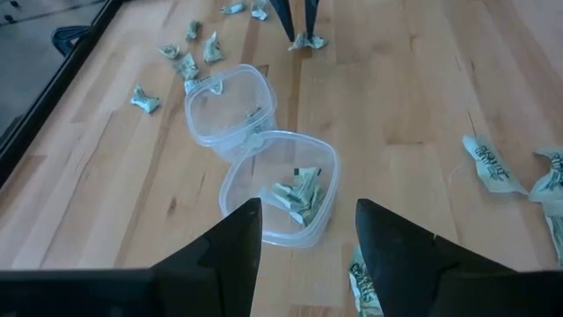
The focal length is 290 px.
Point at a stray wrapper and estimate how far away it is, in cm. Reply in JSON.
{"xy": [493, 171], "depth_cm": 22.3}
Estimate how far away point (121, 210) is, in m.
0.307
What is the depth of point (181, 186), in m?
0.305
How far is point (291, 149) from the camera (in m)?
0.294
